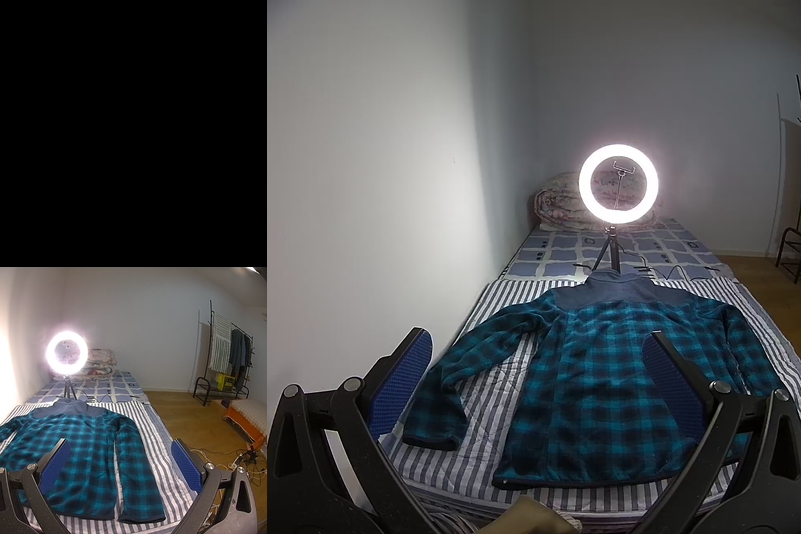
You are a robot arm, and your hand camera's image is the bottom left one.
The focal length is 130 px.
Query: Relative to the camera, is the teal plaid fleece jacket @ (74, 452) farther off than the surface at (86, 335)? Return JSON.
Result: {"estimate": false}
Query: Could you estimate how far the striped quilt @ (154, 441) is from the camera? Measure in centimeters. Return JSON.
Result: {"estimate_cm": 53}
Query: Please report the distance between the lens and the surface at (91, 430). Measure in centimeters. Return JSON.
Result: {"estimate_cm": 55}
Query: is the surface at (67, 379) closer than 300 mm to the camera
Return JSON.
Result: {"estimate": false}
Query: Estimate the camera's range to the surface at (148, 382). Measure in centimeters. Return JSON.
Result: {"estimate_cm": 216}
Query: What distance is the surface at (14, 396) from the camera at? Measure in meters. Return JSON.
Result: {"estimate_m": 0.64}
